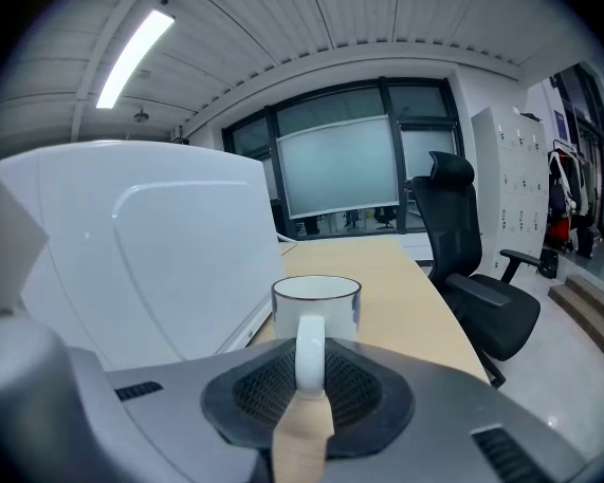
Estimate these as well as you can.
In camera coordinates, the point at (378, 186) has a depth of 2.12 m.
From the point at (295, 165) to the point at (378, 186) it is 1.27 m.
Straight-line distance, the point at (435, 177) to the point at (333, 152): 1.87 m.
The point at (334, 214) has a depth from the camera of 2.44 m.
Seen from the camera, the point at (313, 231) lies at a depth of 2.64 m.
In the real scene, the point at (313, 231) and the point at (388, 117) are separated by 2.05 m, point to point.
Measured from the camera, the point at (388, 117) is 1.79 m away.
